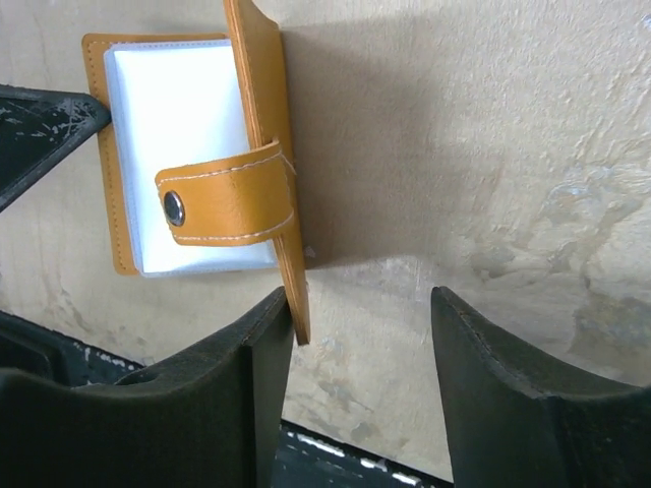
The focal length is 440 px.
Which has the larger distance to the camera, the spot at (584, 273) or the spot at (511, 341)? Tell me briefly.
Looks like the spot at (584, 273).
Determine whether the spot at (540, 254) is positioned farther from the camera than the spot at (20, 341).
no
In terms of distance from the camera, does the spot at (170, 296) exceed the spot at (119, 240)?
yes
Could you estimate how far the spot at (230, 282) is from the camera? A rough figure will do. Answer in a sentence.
It's roughly 0.23m from the lens.
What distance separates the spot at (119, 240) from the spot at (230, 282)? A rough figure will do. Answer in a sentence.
I get 0.06m.
